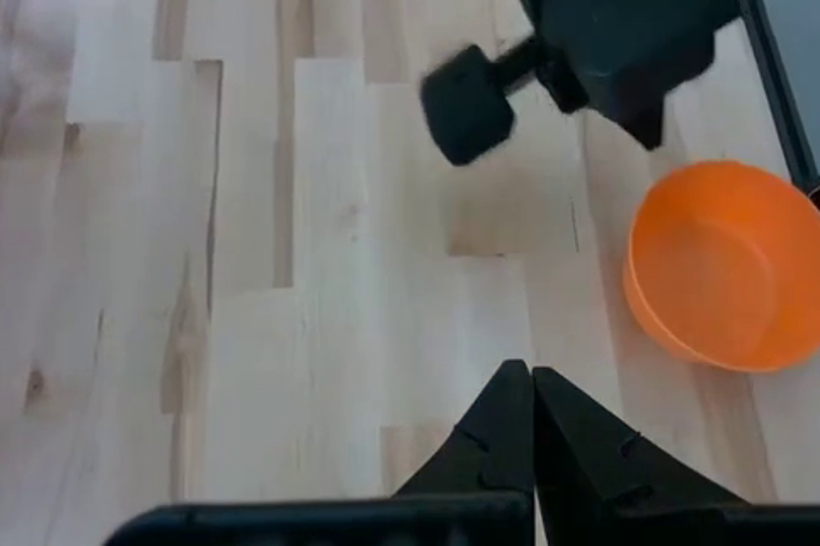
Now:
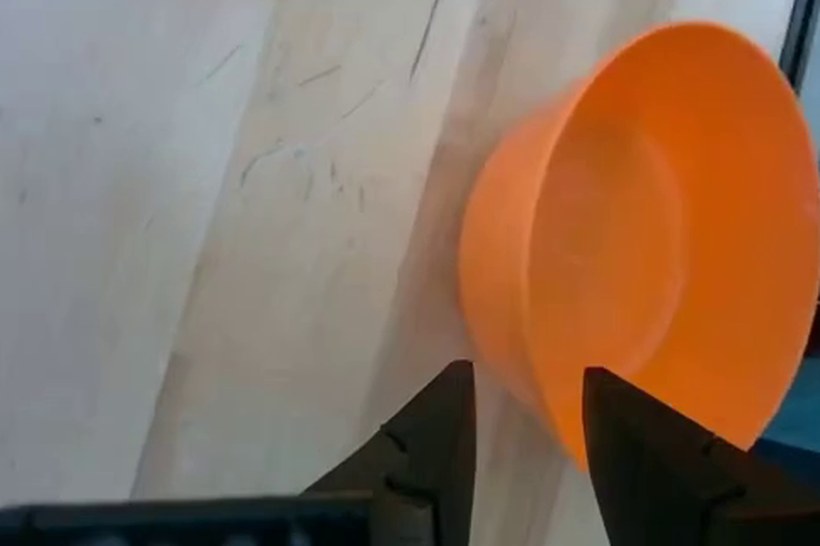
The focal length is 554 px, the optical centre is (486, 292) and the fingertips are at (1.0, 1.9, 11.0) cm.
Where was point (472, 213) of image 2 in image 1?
[627, 287]
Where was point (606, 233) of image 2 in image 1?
[703, 267]
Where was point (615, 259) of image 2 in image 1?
[715, 277]
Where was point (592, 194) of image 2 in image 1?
[684, 253]
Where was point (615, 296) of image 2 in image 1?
[726, 295]
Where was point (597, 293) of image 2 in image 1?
[714, 297]
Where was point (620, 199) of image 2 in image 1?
[701, 249]
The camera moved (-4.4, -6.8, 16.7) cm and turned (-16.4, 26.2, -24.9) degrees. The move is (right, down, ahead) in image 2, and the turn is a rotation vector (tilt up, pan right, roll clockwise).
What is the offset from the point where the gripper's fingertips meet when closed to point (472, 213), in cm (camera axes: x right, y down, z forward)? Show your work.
Match in image 1: (627, 287)
Lens distortion: small
Without the rotation = (627, 287) rotated by (16.4, -26.2, 24.9) degrees = (400, 133)
Disparity in y = 133 − 213 = -80 px
Pixels from centre = 133 − 292 = -159 px
Depth = (focal length × move down − pixels from centre × move ahead) ÷ disparity = (554 × (-6.8) − (-159) × 16.7) ÷ (-80) = (-3767.2 − (-2655.3)) ÷ (-80) = -1111.9 ÷ (-80) = 13.9 cm
Right of the camera = (x − centre x) × depth ÷ focal length = (472 − 486) × 13.9 ÷ 554 = -0.4 cm
Down from the camera = (y − centre y) × depth ÷ focal length = (213 − 292) × 13.9 ÷ 554 = -2.0 cm
From the fingertips = (right, down, depth) − fingertips = (-0.4, -2.0, 13.9) − (1.0, 1.9, 11.0) = (-1.4, -3.9, 2.9) cm
Would closing now pinch that exact spot? no
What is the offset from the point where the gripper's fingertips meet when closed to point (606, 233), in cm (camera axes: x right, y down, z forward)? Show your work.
Match in image 1: (703, 267)
Lens distortion: small
Without the rotation = (703, 267) rotated by (16.4, -26.2, 24.9) degrees = (473, 150)
Disparity in x = 473 − 606 = -133 px
Pixels from centre = 473 − 486 = -13 px
Depth = (focal length × move right − pixels from centre × move ahead) ÷ disparity = (554 × (-4.4) − (-13) × 16.7) ÷ (-133) = (-2437.6 − (-217.1)) ÷ (-133) = -2220.5 ÷ (-133) = 16.7 cm
Right of the camera = (x − centre x) × depth ÷ focal length = (606 − 486) × 16.7 ÷ 554 = 3.6 cm
Down from the camera = (y − centre y) × depth ÷ focal length = (233 − 292) × 16.7 ÷ 554 = -1.8 cm
From the fingertips = (right, down, depth) − fingertips = (3.6, -1.8, 16.7) − (1.0, 1.9, 11.0) = (2.6, -3.7, 5.7) cm
Would closing now pinch that exact spot? no
